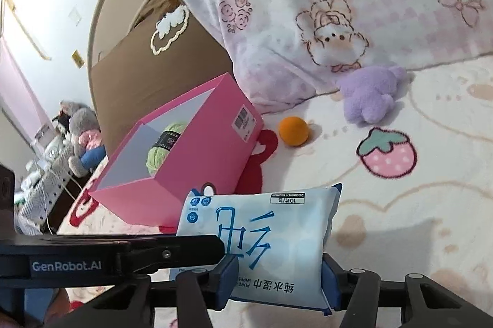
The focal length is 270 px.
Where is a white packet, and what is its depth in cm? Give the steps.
Position in the image: (277, 233)
Endpoints: (250, 301), (260, 193)
Size in pixels = √((260 - 250)² + (301 - 193)²) = 108 px
Physical size ≈ 6.3 cm
Distance from the camera = focal length × physical size / size in pixels = 270 × 6.3 / 108 = 15.8 cm
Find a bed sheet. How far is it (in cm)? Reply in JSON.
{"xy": [461, 206], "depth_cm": 18.7}
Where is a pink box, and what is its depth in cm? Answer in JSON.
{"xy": [212, 150], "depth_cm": 33.2}
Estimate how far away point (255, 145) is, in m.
0.407
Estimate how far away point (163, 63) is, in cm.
53.6
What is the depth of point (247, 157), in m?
0.392
